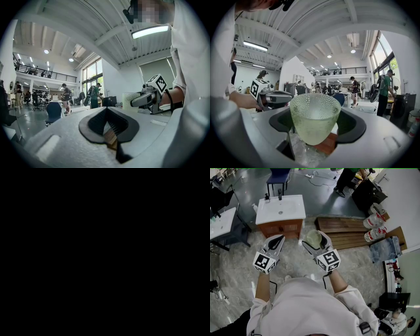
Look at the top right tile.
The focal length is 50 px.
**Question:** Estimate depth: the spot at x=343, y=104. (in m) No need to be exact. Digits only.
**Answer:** 2.68

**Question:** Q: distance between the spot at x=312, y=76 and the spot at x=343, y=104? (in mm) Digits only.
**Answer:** 4450

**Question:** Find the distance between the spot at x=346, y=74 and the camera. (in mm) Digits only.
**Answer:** 5620

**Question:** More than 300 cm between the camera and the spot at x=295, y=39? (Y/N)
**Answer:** N

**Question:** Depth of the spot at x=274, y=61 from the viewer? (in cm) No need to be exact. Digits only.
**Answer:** 299

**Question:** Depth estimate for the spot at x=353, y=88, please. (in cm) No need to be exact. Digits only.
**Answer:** 234

